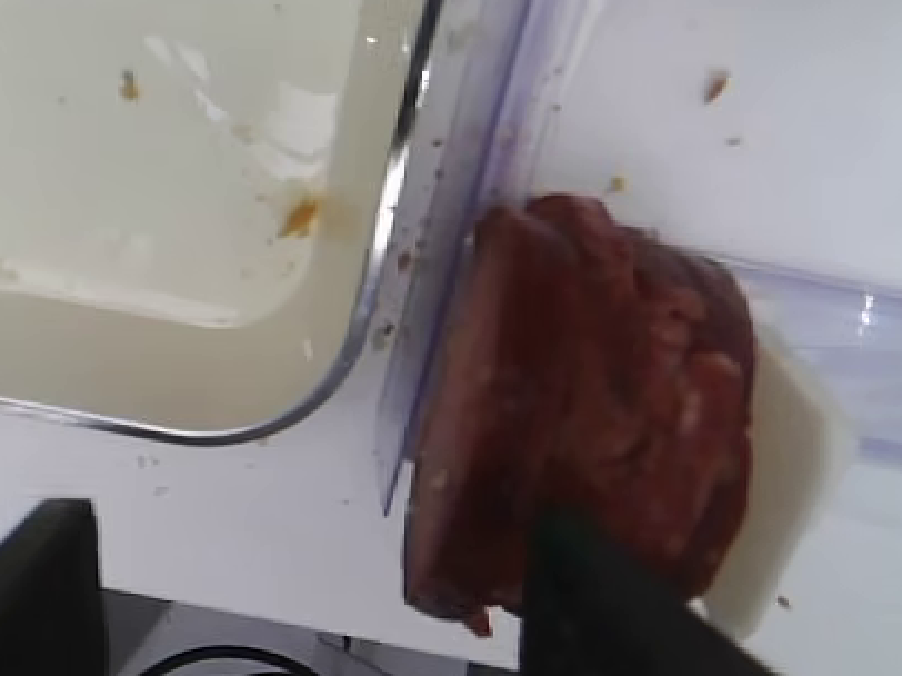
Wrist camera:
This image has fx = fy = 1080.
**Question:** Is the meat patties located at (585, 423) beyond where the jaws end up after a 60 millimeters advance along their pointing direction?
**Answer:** no

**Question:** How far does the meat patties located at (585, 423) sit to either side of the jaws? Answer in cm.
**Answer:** right 3.6

